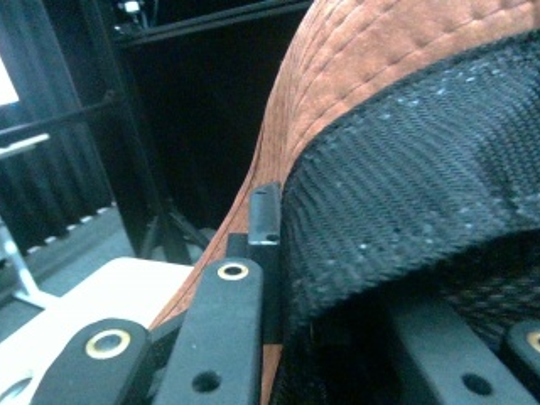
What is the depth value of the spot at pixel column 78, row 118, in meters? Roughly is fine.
Depth: 1.3 metres.

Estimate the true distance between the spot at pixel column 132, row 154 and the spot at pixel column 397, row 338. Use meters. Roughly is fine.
Approximately 1.5 metres.

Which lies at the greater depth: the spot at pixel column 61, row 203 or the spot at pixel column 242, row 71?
That's the spot at pixel column 61, row 203.

